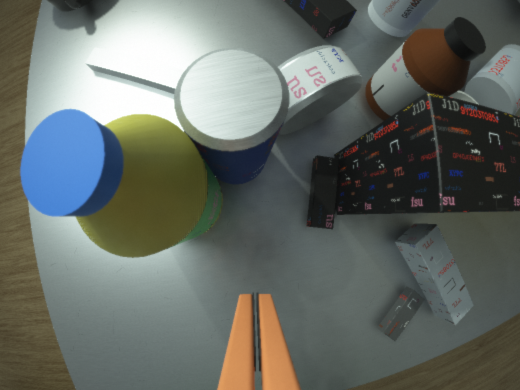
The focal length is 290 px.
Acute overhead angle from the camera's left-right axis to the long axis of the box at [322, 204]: 84 deg
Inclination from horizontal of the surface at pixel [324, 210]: 0 deg
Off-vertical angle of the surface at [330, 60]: 78 deg
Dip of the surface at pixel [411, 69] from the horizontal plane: 90 deg
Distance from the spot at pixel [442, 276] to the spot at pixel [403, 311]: 0.052 m
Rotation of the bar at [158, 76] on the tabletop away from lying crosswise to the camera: 23 deg
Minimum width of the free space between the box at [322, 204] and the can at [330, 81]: 0.028 m
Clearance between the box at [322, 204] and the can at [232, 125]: 0.042 m
